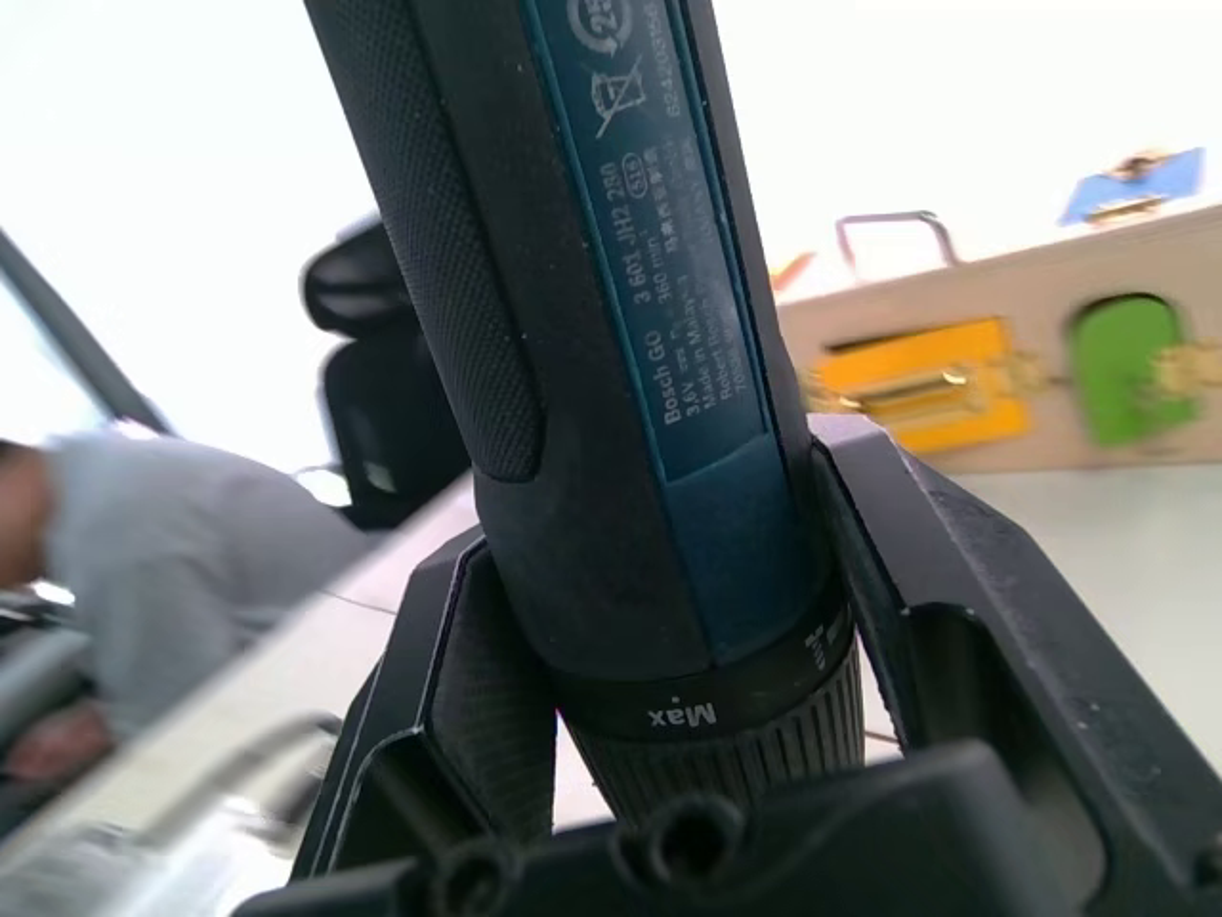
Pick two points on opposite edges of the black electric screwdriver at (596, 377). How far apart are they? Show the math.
Physical size: about 3.0 cm
Edges: (458, 424), (773, 318)
Size in the image = sqrt((773 - 458)^2 + (424 - 318)^2) = 332 px
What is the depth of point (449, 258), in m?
0.061
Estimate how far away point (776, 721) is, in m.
0.075
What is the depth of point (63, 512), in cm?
84.6
